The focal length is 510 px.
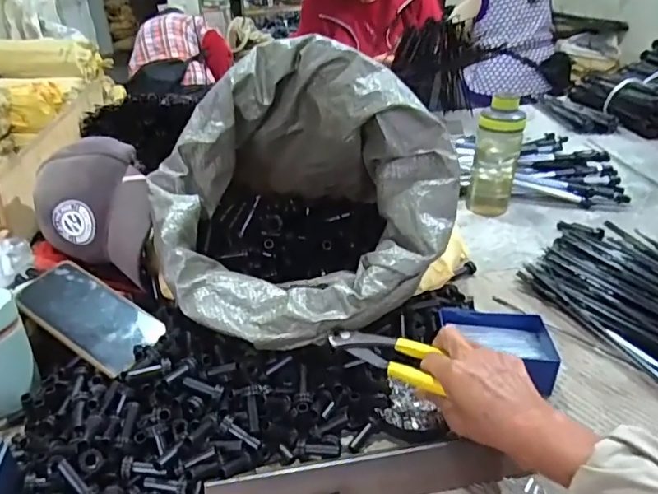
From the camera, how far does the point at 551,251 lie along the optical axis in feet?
2.435

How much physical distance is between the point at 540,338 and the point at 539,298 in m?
0.137

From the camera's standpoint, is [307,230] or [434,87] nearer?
[307,230]

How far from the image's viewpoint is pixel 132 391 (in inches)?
18.44

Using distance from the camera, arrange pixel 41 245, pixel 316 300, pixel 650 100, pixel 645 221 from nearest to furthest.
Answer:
1. pixel 316 300
2. pixel 41 245
3. pixel 645 221
4. pixel 650 100

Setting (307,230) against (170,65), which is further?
(170,65)

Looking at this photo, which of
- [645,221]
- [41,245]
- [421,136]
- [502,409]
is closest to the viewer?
[502,409]

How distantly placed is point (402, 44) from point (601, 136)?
549 mm

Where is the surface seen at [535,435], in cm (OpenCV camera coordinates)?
(15.2, 14.0, 39.2)

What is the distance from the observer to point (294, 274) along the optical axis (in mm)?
646

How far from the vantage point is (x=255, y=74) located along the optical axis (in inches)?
22.98

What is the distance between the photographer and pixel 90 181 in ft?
1.991

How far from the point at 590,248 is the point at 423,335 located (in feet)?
1.058

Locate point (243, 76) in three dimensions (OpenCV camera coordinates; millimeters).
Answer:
(-96, -192, 572)

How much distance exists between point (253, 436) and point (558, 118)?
4.309 ft

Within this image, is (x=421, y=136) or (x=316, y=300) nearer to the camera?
(x=316, y=300)

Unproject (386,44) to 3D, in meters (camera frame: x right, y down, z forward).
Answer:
(0.176, -0.622, 1.591)

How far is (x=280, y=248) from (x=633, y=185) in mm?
764

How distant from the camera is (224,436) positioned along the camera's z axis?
44.1 cm

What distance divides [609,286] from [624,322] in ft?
0.205

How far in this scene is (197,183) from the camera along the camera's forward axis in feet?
1.928

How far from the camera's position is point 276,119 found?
62.6 centimetres

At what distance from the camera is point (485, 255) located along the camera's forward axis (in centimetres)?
80.7
